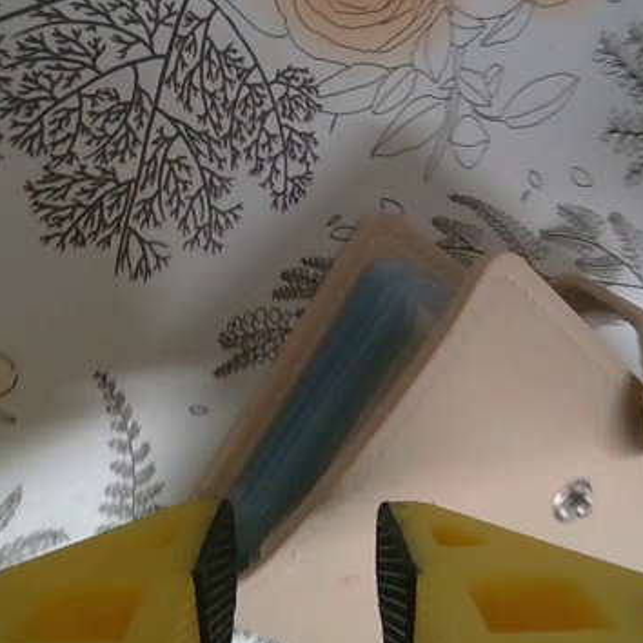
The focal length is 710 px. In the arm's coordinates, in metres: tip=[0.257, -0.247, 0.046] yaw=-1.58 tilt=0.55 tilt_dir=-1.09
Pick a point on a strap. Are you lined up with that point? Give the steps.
Strap: pixel (587, 298)
Where the gripper would land: (218, 443)
Offset right in the picture ≈ 0.075 m
Offset up in the picture ≈ 0.018 m
Picture right, in the arm's axes = (cos(yaw), sin(yaw)) = (cos(-1.58), sin(-1.58)) = (-0.009, -1.000)
Picture up, in the arm's axes = (-sin(yaw), cos(yaw)) = (1.000, -0.009)
Move = offset right × picture right + offset up × picture up = 0.075 × (-0.009, -1.000) + 0.018 × (1.000, -0.009) = (0.017, -0.075) m
New position = tip + move = (0.257, -0.247) + (0.017, -0.075) = (0.274, -0.322) m
Distance to move = √(0.017² + (-0.075)²) = 0.077 m
Lined up (within 0.02 m)? 0.077 ≥ 0.02, so no
